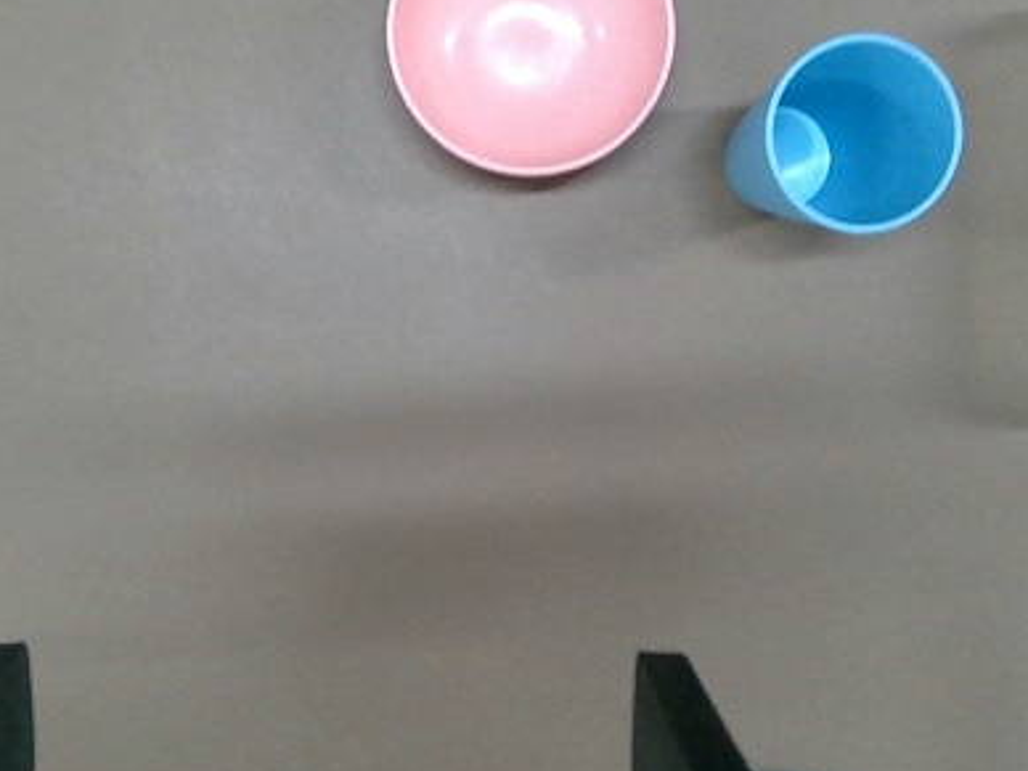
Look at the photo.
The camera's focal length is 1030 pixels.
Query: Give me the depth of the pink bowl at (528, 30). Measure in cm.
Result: approximately 52.1 cm
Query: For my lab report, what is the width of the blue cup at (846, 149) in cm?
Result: approximately 8.8 cm
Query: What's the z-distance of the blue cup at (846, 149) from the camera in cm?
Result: approximately 51.4 cm
